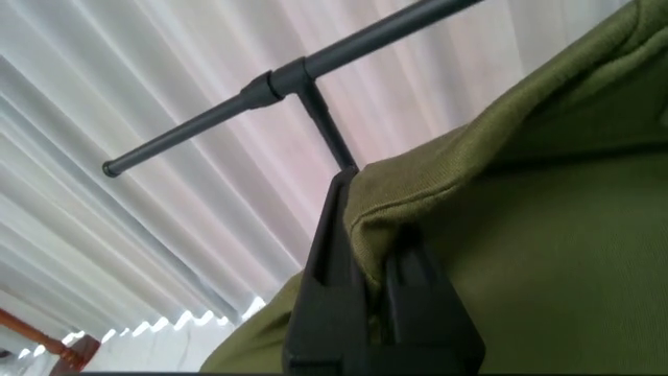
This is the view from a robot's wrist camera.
Please tell me the depth of the point at (x=25, y=101) as seen from the camera.
[a] 2.17 m
[b] 1.11 m
[b]

For my depth test, please say which of the point at (x=45, y=241) and the point at (x=92, y=292) is the farther object.
[a] the point at (x=92, y=292)
[b] the point at (x=45, y=241)
[a]

Estimate depth: the point at (x=263, y=30).
[a] 0.86 m
[b] 0.42 m
[c] 0.60 m
[d] 1.25 m
[a]

So is the point at (x=43, y=163) further from the camera than 0.9 m, would you say?
[a] Yes
[b] No
[a]

How much extra depth does the point at (x=126, y=359) have over the point at (x=47, y=128)?
[a] 0.72 m
[b] 4.52 m
[c] 1.32 m
[d] 2.45 m
[a]

If you stretched a string from the point at (x=126, y=359) straight to the point at (x=47, y=128), how long would it be?
[a] 2.78 m
[b] 1.38 m
[c] 1.96 m
[b]

